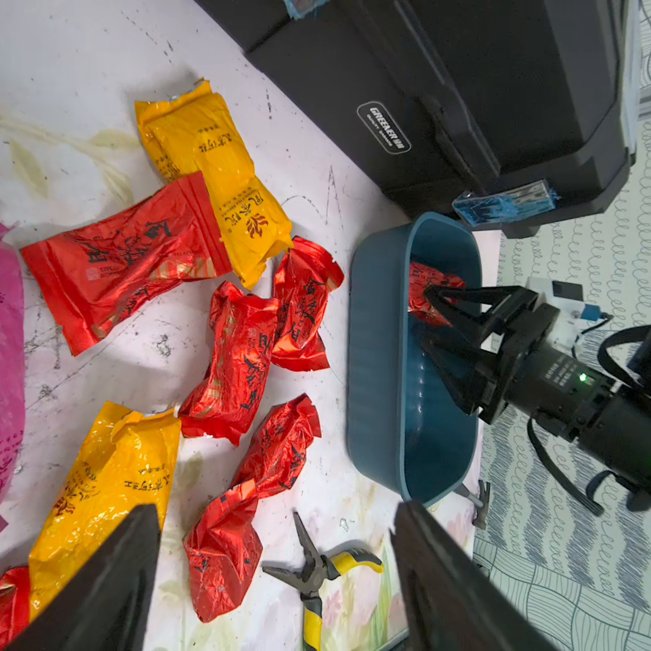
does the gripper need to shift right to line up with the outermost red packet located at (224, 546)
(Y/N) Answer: N.
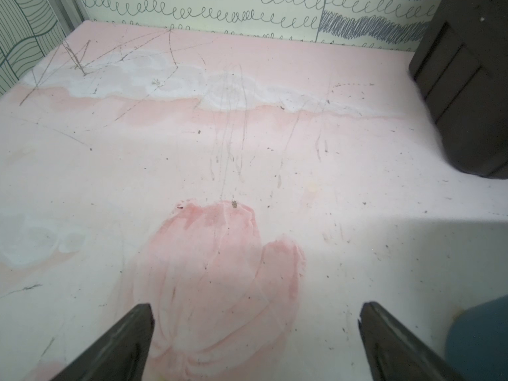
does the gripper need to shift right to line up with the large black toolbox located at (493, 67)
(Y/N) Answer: Y.
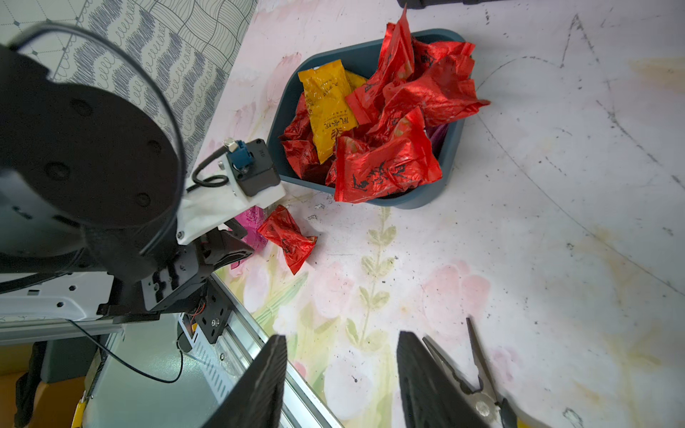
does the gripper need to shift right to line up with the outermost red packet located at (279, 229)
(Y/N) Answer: N.
